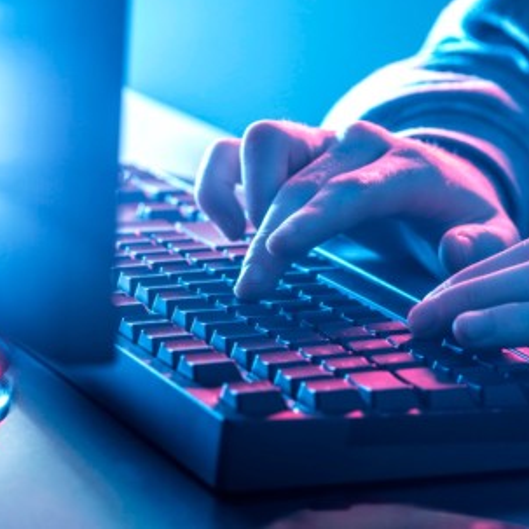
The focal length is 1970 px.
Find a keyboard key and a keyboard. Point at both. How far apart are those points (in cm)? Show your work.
Keyboard key: at (437, 390), depth ≈ 60.0 cm
Keyboard: at (316, 367), depth ≈ 60.7 cm
Gap in the image plane ≈ 3.8 cm
Depth gap = 60.7 − 60.0 = 0.7 cm
Straight-line distance = √(gap in the image plane² + depth gap²) = √(3.8² + 0.7²) = 3.9 cm
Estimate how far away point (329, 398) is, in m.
0.583
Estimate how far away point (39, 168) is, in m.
0.585
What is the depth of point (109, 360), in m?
0.617
